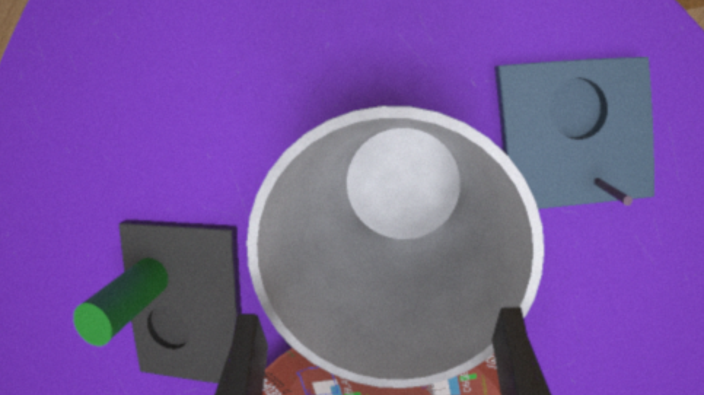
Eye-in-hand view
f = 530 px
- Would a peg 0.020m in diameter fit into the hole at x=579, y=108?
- Yes
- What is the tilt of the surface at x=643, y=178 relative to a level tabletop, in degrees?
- 0°
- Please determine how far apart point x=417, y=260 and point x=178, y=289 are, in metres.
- 0.134m
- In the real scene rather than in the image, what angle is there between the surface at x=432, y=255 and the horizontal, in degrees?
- 83°
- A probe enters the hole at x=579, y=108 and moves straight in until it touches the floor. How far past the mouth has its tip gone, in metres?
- 0.011m
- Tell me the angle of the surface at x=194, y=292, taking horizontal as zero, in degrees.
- 0°
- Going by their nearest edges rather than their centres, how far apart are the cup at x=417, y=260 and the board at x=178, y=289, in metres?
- 0.058m
